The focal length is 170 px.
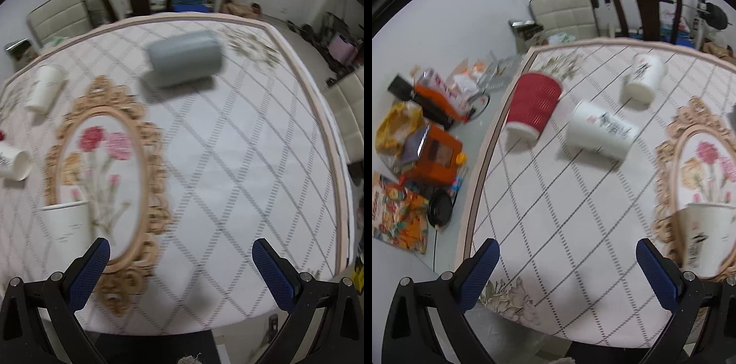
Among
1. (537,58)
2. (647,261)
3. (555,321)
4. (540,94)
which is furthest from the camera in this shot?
(537,58)

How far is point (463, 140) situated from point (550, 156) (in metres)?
0.263

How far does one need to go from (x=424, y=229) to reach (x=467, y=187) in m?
0.189

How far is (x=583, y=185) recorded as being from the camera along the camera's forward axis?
251 millimetres

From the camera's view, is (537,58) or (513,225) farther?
(537,58)

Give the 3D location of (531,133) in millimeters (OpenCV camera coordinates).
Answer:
(-37, -79, 269)

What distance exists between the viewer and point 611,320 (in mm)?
174

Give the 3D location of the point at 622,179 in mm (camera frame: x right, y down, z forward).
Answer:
(98, -4, 235)

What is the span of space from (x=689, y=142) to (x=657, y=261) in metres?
0.243

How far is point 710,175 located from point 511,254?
1.138 feet

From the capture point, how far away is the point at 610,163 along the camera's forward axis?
0.247 metres

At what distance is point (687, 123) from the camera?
0.727 ft

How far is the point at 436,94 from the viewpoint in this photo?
0.319 m

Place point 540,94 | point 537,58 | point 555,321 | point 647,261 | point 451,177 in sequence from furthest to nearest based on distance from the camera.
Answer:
point 537,58, point 451,177, point 540,94, point 555,321, point 647,261

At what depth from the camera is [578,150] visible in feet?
0.890

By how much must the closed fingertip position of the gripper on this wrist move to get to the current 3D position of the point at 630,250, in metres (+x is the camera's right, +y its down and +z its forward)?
(0.093, 0.051, 0.072)

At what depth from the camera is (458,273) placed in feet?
0.224

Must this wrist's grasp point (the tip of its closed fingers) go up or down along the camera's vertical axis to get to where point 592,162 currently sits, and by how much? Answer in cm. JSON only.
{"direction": "up", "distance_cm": 7.1}

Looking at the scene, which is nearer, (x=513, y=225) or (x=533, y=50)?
(x=513, y=225)

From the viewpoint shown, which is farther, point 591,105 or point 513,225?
point 513,225

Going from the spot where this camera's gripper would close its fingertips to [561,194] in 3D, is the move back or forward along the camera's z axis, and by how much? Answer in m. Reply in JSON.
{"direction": "forward", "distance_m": 0.129}

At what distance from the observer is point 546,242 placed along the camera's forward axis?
24.3cm

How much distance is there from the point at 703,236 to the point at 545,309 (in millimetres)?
239

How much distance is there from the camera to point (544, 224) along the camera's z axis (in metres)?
0.252

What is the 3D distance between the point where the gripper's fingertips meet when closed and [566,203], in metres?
0.123

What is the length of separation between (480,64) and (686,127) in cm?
61.5

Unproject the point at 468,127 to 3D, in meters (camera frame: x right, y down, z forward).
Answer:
(-0.229, -0.148, 0.404)
